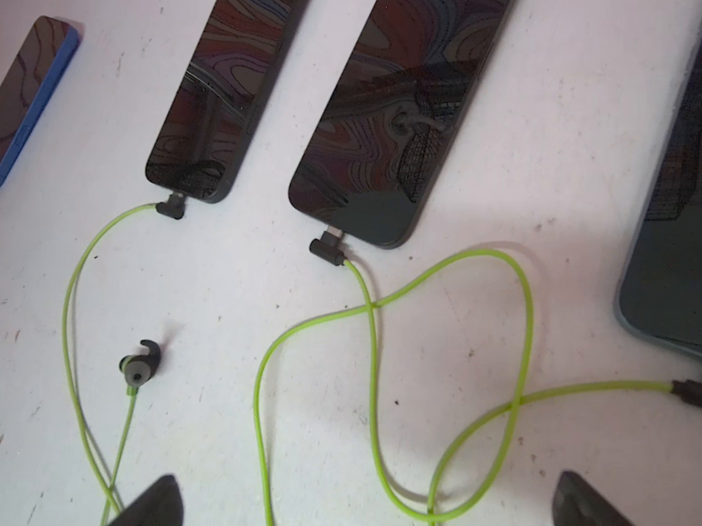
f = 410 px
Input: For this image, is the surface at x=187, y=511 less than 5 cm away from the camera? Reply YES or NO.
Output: NO
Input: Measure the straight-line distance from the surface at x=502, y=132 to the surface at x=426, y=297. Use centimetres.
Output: 7.8 cm
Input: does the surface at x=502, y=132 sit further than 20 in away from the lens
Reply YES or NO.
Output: NO
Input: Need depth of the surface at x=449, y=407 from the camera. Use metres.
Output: 0.160 m
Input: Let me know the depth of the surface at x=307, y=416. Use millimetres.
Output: 185 mm
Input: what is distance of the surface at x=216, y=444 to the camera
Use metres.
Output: 0.202 m
